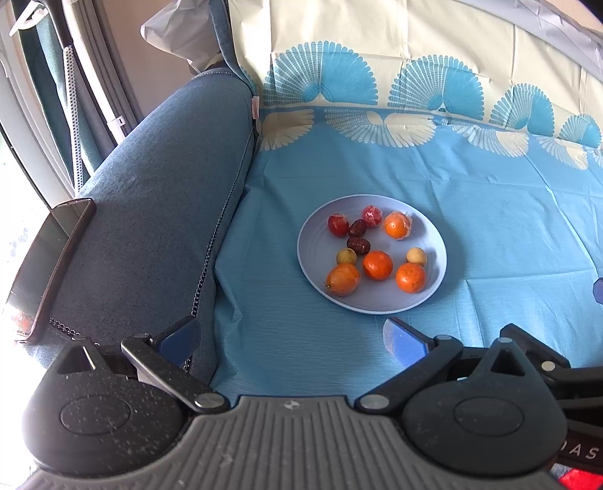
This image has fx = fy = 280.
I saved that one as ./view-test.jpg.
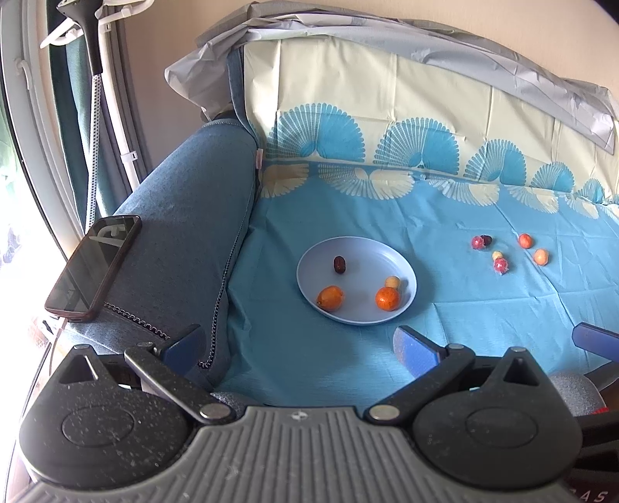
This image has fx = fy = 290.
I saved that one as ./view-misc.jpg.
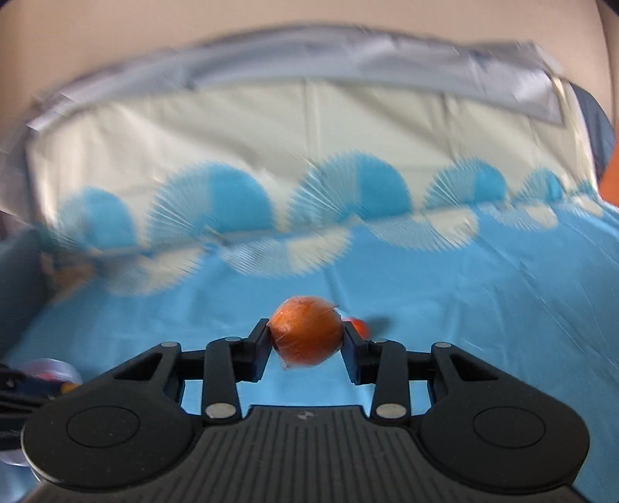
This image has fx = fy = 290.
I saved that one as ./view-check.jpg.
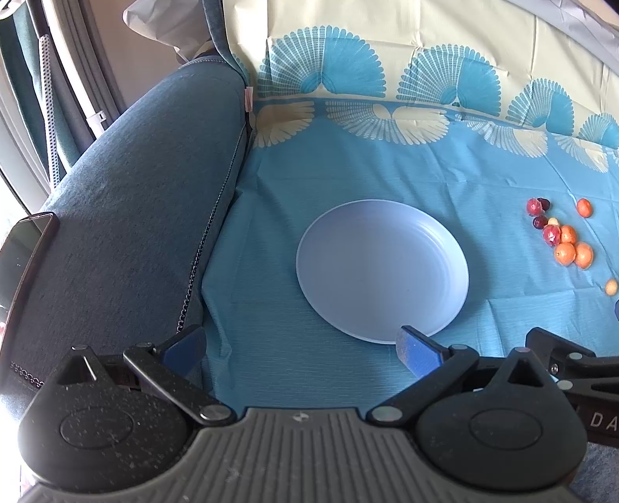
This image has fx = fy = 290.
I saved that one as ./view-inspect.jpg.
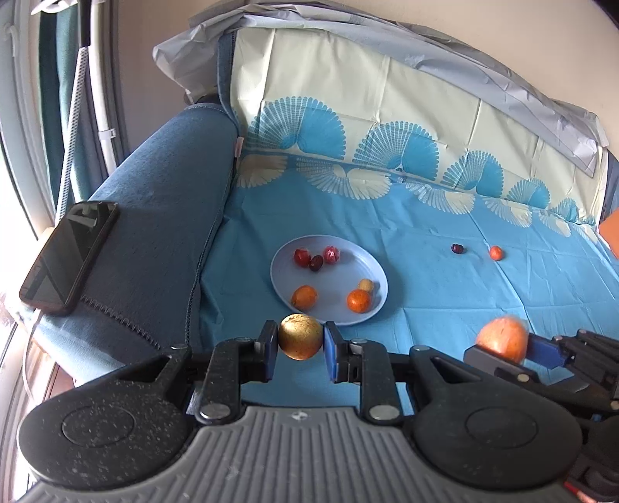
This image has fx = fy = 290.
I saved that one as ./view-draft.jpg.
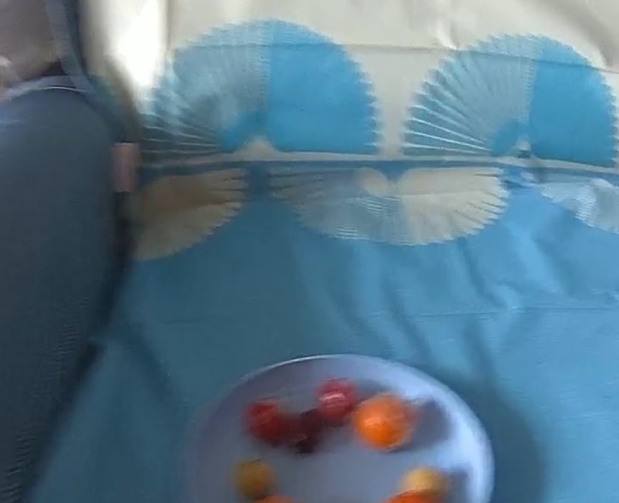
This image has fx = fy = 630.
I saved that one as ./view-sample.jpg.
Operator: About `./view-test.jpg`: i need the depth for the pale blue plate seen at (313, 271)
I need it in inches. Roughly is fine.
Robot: 14
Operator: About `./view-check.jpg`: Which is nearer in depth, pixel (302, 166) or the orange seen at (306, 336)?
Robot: orange seen at (306, 336)
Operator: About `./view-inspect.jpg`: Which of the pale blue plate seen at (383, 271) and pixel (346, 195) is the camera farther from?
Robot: pixel (346, 195)
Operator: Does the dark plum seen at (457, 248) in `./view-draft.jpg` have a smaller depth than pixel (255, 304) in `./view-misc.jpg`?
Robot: nope
